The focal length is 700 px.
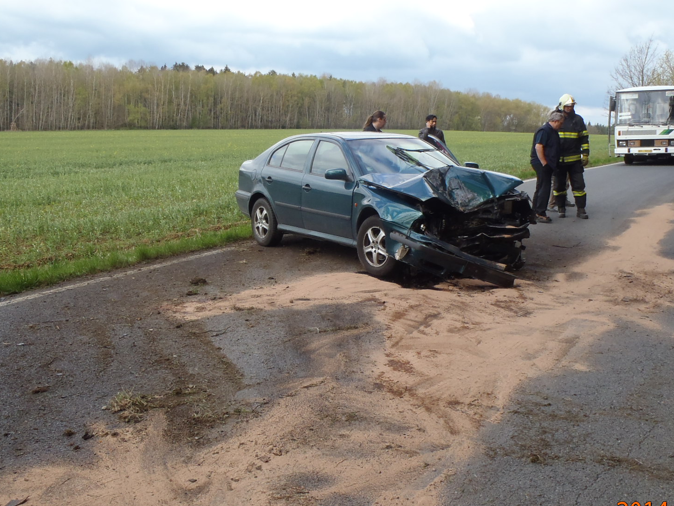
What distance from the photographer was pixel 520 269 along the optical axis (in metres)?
8.09

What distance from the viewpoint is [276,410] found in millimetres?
4160

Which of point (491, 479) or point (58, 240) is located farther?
point (58, 240)

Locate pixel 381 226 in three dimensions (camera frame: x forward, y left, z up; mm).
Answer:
(7345, -471, 277)

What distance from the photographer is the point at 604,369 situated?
4.87m

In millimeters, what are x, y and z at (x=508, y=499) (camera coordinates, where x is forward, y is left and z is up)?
(3194, -773, -1108)

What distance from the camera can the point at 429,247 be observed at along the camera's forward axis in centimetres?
694

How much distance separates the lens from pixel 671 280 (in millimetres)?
7571

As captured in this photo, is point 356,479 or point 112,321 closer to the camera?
point 356,479

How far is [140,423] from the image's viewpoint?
4023mm

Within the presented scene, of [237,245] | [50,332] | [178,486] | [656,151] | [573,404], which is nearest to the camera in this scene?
[178,486]

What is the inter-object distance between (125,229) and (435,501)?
9.21m

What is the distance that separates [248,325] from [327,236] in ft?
9.09

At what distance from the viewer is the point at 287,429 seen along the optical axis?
154 inches

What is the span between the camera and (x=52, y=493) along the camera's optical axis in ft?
10.8

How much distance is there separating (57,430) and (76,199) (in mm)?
13294

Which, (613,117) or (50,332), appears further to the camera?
(613,117)

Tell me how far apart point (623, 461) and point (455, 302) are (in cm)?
298

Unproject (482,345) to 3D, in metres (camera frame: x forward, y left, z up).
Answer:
(5.28, -1.10, -0.70)

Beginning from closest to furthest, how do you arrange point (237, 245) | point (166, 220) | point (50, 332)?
point (50, 332)
point (237, 245)
point (166, 220)

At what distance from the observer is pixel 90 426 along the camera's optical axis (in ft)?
13.2

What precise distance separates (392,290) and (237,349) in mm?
1977

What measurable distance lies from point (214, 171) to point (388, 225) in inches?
792
